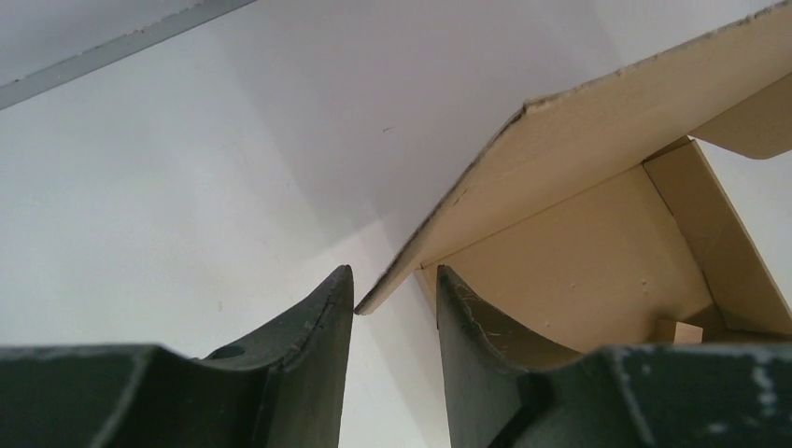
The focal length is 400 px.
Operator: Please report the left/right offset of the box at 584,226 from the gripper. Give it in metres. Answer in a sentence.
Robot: To line the gripper up with the box at 584,226, it needs to move 0.18 metres right.
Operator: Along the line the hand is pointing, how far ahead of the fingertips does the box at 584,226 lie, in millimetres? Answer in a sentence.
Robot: The gripper's remaining advance to be level with the box at 584,226 is 161 millimetres.
